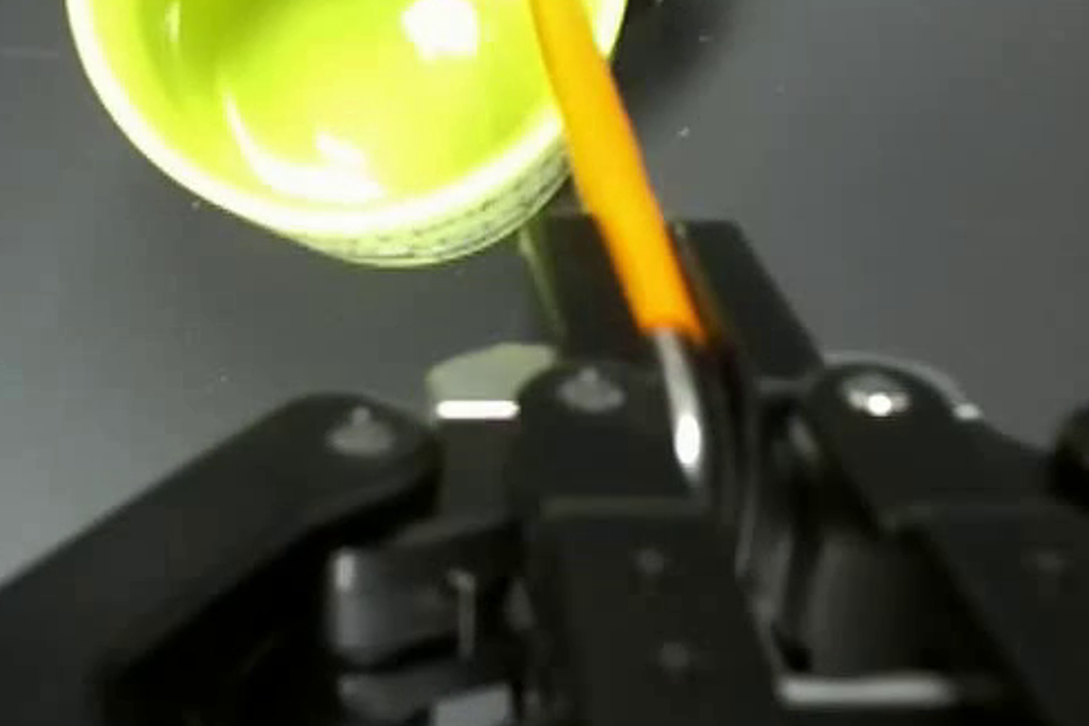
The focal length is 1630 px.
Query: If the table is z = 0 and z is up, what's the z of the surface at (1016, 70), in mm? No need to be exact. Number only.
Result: 0
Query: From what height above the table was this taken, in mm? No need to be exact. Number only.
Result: 338
